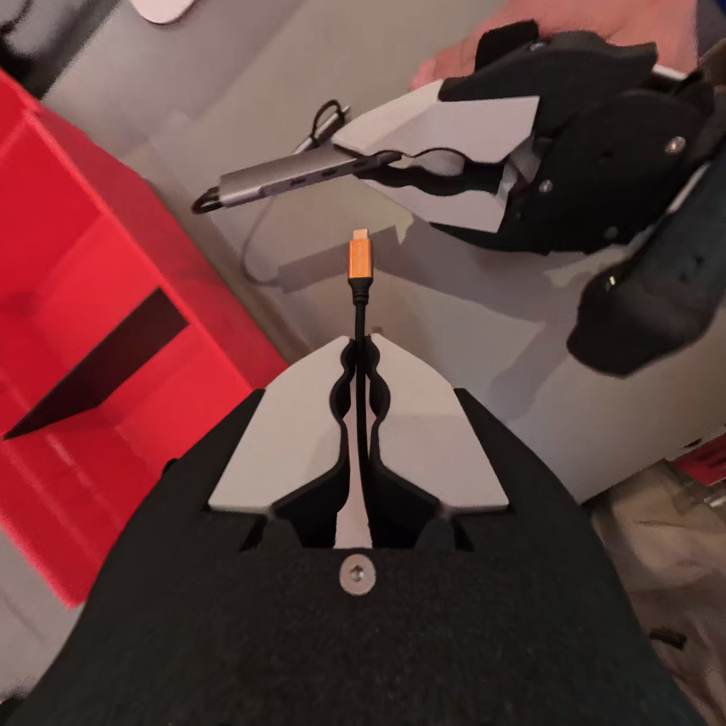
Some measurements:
I'd like the distance from the camera to the spot at pixel x=337, y=122. Approximately 24.8 cm
I'd like the distance from the camera to the spot at pixel x=314, y=3. Approximately 24.0 cm
I'd like the distance from the camera to the spot at pixel x=541, y=159. Approximately 13.8 cm
